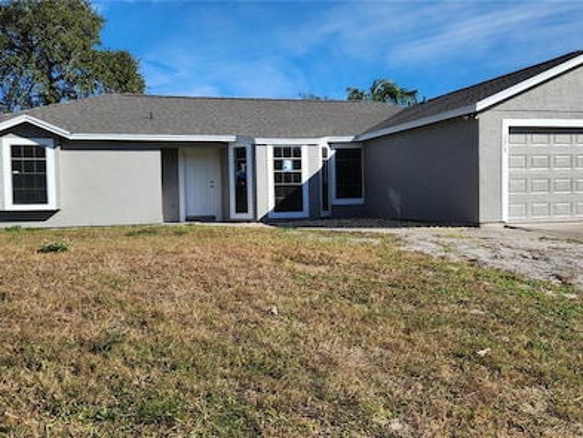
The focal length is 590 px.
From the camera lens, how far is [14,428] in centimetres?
285

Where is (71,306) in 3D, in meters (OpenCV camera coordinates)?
(-1.81, 0.72, 4.83)

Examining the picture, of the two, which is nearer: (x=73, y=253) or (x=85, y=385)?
(x=85, y=385)

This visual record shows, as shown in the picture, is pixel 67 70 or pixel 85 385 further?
pixel 67 70

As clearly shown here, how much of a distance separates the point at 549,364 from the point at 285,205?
11820 mm

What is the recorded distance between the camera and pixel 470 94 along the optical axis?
45.7 ft

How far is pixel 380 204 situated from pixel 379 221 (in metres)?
1.70

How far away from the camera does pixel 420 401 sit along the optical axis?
331 centimetres

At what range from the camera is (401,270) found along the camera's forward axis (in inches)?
263

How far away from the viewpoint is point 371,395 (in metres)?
3.35

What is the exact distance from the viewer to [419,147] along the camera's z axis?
14.1 metres

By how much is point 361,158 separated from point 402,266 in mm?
10101

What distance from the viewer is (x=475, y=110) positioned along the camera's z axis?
1193 centimetres

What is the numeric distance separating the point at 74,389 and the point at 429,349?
232cm

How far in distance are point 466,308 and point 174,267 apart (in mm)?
3076

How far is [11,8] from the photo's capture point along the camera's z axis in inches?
1135

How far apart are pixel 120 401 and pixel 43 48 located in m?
30.6

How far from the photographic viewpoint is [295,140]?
15.5m

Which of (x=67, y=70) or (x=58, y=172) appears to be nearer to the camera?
(x=58, y=172)

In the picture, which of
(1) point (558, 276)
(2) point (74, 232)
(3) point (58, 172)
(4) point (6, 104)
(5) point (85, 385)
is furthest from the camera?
(4) point (6, 104)

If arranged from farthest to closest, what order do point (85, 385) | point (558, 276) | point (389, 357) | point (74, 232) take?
point (74, 232) → point (558, 276) → point (389, 357) → point (85, 385)

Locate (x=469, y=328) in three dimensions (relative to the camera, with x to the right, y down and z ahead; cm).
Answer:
(138, 85, 462)

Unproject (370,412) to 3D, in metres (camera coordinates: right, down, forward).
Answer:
(0.42, 1.02, 3.16)
